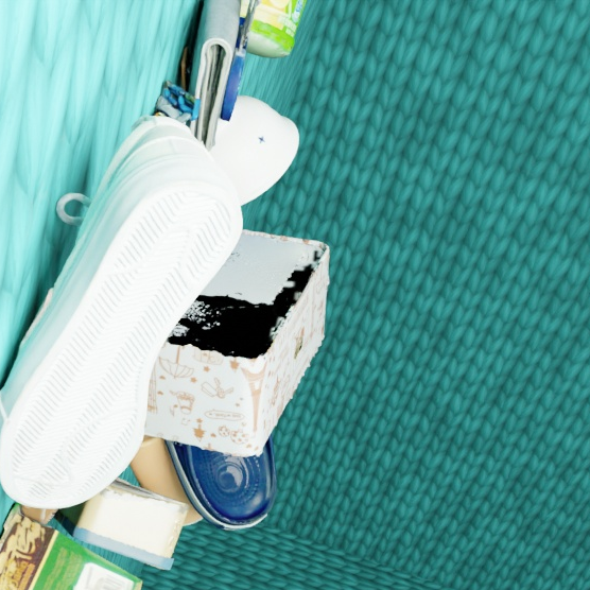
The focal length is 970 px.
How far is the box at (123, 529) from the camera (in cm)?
82.6
